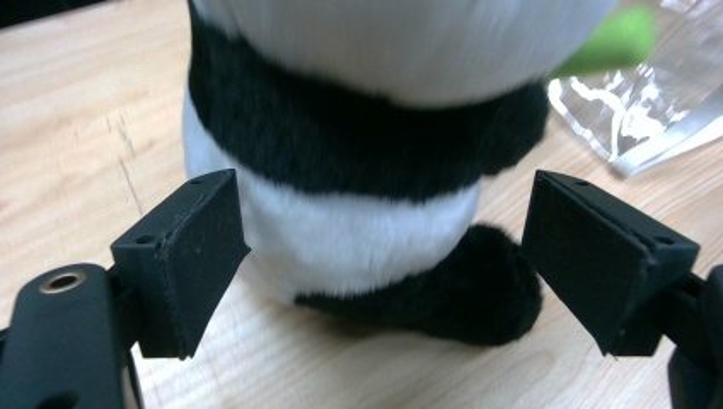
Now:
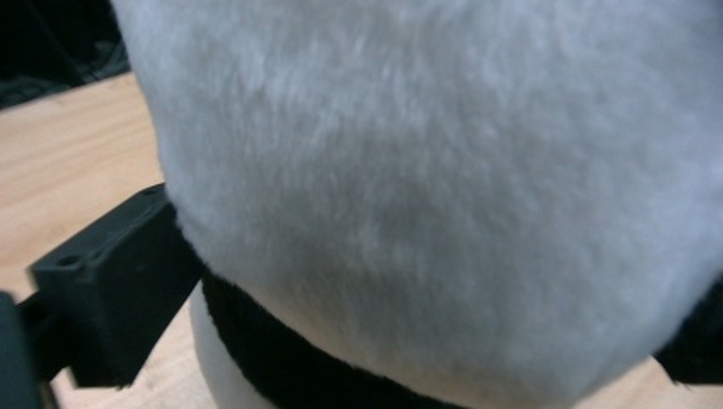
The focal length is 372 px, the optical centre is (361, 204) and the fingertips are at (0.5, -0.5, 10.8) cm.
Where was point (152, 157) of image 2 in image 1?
[155, 63]
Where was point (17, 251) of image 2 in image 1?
[26, 137]
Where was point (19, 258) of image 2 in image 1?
[28, 141]
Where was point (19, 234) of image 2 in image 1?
[28, 124]
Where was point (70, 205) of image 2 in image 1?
[76, 101]
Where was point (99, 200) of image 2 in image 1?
[103, 97]
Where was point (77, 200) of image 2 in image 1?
[83, 97]
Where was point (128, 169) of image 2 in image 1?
[131, 73]
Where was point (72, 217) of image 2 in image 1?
[78, 111]
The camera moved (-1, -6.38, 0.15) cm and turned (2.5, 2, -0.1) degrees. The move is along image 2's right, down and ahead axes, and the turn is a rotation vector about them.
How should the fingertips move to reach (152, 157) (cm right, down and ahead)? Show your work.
Match in image 1: (155, 63)
Lens distortion: small
Without the rotation = (155, 63) rotated by (-2.5, -2, 0.1) degrees = (141, 78)
Disparity in y = 78 - 157 = -79 px
Pixels from centre = 78 - 204 = -126 px
Depth = (focal length * move down - pixels from centre * move ahead) / disparity = (372 * (-6.38) - (-126) * 0.15) / (-79) = (-2373.36 - (-18.9)) / (-79) = -2354.46 / (-79) = 29.8 cm
Right of the camera: about -17.0 cm
Down from the camera: about -3.8 cm
From the fingertips = (right, down, depth) - fingertips = (-17.0, -3.8, 29.8) - (0.5, -0.5, 10.8) = (-17.5, -3.3, 19.0) cm
Between the fingers? no
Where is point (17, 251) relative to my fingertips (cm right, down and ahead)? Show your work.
Match in image 1: (26, 137)
Lens distortion: small
Without the rotation = (26, 137) rotated by (-2.5, -2, 0.1) degrees = (4, 151)
Disparity in y = 151 - 251 = -100 px
Pixels from centre = 151 - 204 = -53 px
Depth = (focal length * move down - pixels from centre * move ahead) / disparity = (372 * (-6.38) - (-53) * 0.15) / (-100) = (-2373.36 - (-7.95)) / (-100) = -2365.41 / (-100) = 23.7 cm
Right of the camera: about -22.2 cm
Down from the camera: about 3.0 cm
From the fingertips = (right, down, depth) - fingertips = (-22.2, 3.0, 23.7) - (0.5, -0.5, 10.8) = (-22.7, 3.5, 12.9) cm
Between the fingers? no
